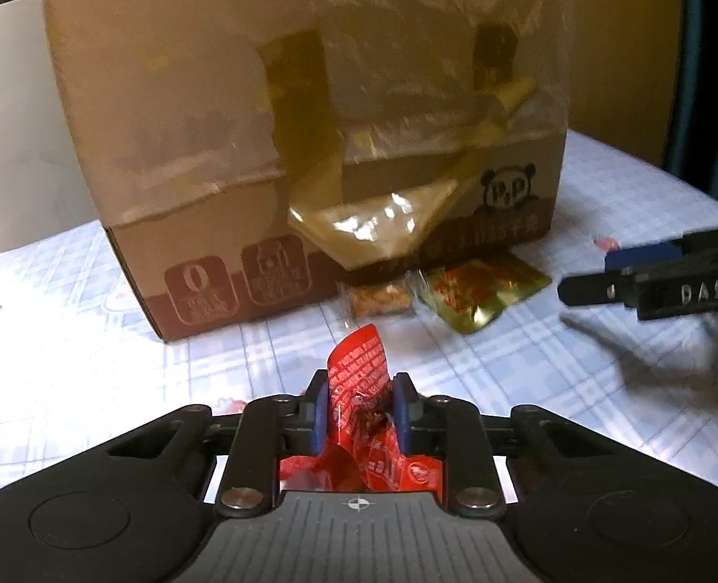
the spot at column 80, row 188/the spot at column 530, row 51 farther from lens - The spot at column 80, row 188
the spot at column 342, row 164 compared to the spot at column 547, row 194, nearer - The spot at column 342, row 164
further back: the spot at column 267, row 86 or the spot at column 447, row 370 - The spot at column 447, row 370
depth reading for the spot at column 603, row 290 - 17.3 cm
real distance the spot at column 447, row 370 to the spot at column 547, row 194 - 15.4 cm
